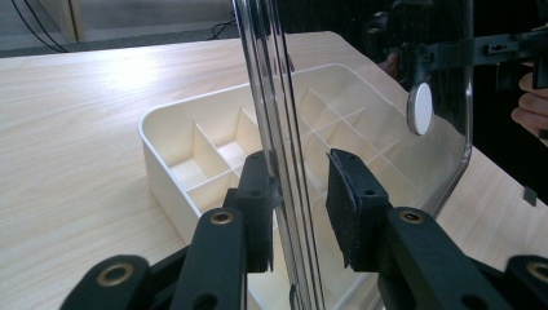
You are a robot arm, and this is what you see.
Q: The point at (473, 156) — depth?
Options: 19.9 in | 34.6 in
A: 19.9 in
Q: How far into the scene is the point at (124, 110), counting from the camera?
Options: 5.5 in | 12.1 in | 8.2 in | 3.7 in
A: 12.1 in
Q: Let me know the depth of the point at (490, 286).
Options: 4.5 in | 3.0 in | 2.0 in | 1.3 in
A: 2.0 in
